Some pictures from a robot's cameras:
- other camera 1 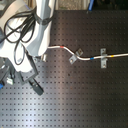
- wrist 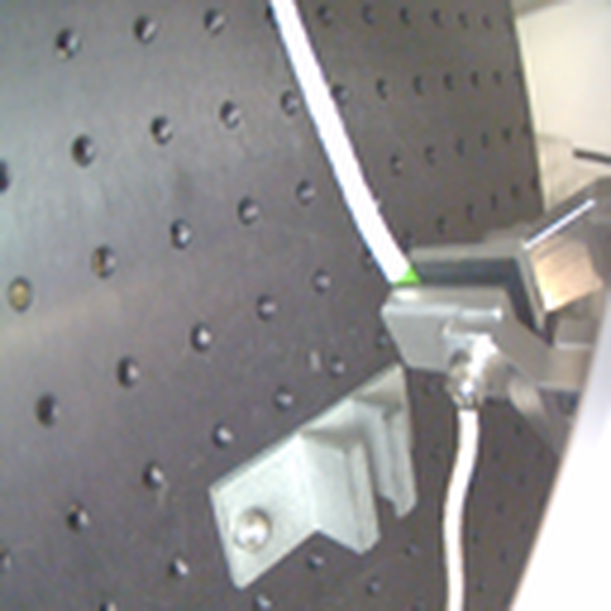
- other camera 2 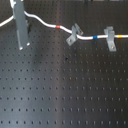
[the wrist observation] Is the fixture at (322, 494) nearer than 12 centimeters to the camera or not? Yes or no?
no
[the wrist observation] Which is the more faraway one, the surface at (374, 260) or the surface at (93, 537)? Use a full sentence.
Given the surface at (374, 260) and the surface at (93, 537), the farther one from the lens is the surface at (374, 260).
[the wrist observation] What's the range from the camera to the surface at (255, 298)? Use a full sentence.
The surface at (255, 298) appears at a camera distance of 16.1 centimeters.
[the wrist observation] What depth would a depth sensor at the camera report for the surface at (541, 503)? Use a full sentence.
The image puts the surface at (541, 503) at a depth of 28.3 centimeters.
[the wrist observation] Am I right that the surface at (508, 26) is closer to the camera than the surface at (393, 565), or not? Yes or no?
no
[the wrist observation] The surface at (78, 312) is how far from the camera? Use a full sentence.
Relative to the camera, the surface at (78, 312) sits at a depth of 12.7 centimeters.
